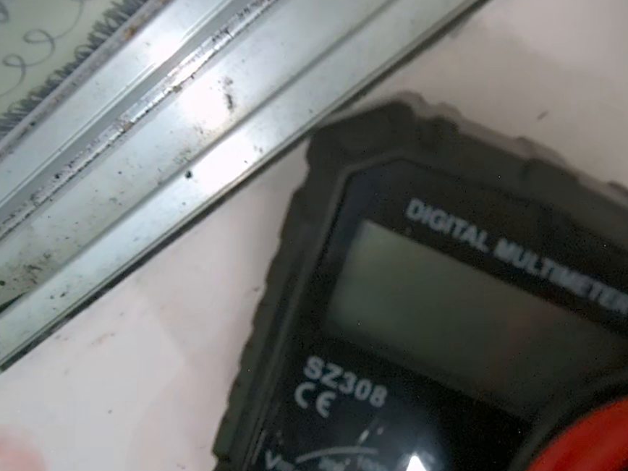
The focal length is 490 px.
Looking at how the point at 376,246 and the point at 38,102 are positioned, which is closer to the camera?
the point at 376,246

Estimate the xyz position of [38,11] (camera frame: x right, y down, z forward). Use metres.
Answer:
(-0.058, -0.046, 0.121)

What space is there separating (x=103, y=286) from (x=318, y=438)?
0.226ft

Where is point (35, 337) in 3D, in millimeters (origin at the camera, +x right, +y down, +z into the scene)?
(-66, 23, 133)

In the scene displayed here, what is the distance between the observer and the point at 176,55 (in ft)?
0.459

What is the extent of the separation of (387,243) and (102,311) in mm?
79

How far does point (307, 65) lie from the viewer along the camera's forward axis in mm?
116

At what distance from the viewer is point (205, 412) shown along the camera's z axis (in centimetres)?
12.1

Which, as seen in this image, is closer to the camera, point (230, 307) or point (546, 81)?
point (546, 81)

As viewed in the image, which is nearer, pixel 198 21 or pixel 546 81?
pixel 546 81

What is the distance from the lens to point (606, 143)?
0.080 metres

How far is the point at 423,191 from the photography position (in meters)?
0.065

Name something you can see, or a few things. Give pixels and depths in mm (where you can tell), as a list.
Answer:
- black multimeter [471, 287]
- aluminium rail [171, 70]: 140 mm

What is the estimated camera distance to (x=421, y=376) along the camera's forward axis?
2.79 inches

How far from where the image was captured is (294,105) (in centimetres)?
11.6

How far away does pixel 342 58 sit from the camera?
109 mm

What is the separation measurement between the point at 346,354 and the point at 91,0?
103mm

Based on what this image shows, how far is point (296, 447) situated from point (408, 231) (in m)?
0.038
